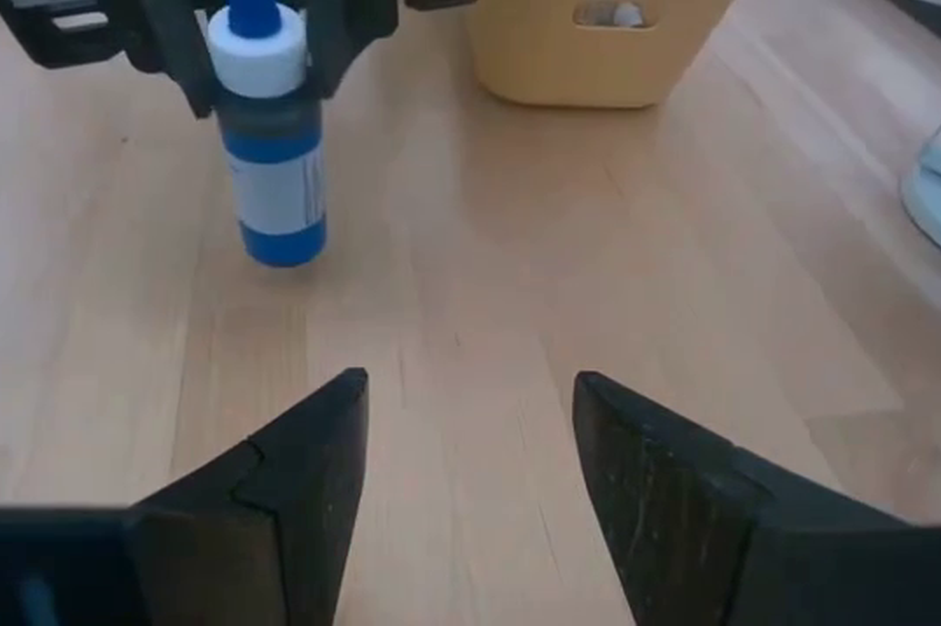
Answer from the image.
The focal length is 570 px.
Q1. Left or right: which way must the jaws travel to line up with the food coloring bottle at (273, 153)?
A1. Left.

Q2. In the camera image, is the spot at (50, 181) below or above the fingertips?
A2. Above.

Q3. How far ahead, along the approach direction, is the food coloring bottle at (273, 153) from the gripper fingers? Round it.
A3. Approx. 4 inches.

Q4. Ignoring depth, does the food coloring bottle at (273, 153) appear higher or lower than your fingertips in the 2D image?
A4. Higher.

